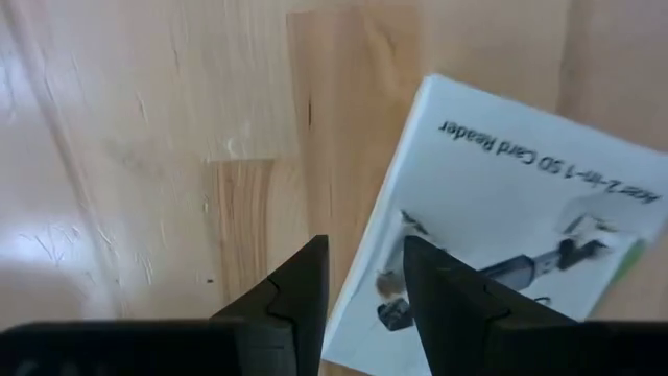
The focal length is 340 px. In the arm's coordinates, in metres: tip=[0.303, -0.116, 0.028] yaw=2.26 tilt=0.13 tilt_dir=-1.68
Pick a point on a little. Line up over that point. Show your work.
Little: at (365, 282)
Going straight down, the gripper lands at: (369, 202)
Error right in the image ≈ -0.001 m
Error up in the image ≈ -0.037 m
Image right, in the arm's axes = (cos(yaw), sin(yaw)) = (cos(2.26), sin(2.26)) = (-0.636, 0.772)
Image up, in the arm's axes = (-sin(yaw), cos(yaw)) = (-0.772, -0.636)
Move = error right · image right + error up · image up = -0.001 · (-0.636, 0.772) + (-0.037) · (-0.772, -0.636) = (0.029, 0.023) m
New position = tip + move = (0.303, -0.116) + (0.029, 0.023) = (0.332, -0.093) m
Length of the move = √(0.029² + 0.023²) = 0.037 m
Already lined up (within 0.02 m)? 0.037 ≥ 0.02, so no
